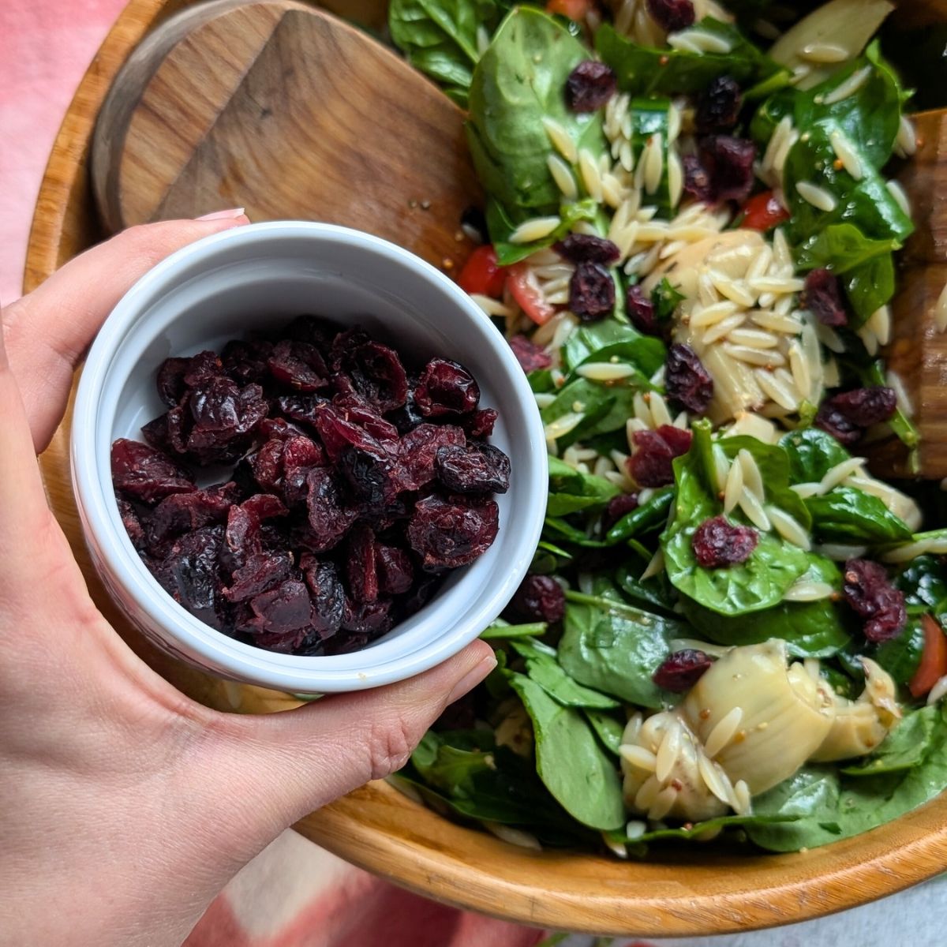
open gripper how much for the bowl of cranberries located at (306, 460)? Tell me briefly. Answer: The breadth of the bowl of cranberries located at (306, 460) is about 9.1 cm.
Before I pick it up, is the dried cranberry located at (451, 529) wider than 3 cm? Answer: no
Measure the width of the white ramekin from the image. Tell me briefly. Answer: Edge to edge, the white ramekin spans 9.1 cm.
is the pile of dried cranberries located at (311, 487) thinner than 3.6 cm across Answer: no
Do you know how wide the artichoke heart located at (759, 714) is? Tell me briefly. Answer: The artichoke heart located at (759, 714) is roughly 3.0 cm across.
